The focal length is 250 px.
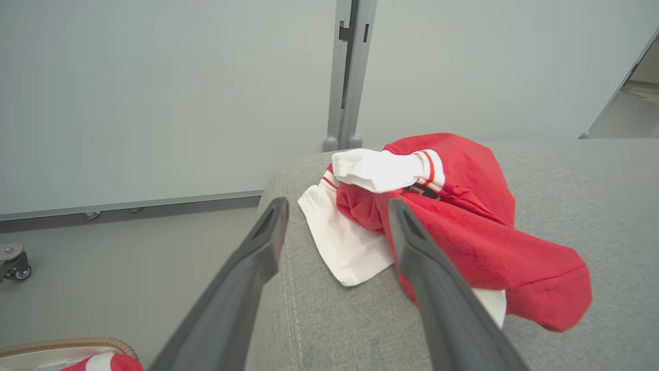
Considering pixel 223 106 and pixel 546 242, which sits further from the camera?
pixel 223 106

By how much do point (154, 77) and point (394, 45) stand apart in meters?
0.51

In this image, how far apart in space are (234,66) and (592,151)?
67.7cm

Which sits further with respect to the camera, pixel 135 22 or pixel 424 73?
pixel 424 73

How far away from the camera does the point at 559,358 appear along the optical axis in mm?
165

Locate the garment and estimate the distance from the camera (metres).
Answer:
(463, 231), 0.152 metres

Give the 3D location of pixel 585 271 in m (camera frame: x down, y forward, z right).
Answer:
(0.047, 0.133, 0.142)

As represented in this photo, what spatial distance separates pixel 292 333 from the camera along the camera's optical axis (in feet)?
0.67

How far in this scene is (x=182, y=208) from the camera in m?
0.74

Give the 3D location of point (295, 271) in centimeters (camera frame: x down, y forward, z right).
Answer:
(8.3, 24.2, -3.1)

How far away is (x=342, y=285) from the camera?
0.711ft

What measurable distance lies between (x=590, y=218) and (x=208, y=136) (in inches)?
26.69

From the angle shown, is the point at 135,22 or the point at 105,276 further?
the point at 105,276

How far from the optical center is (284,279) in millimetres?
244

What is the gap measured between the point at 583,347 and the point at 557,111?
3.026 ft

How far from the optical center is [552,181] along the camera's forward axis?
0.33 meters

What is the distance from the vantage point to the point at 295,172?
36.1 centimetres

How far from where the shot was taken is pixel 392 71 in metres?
0.60
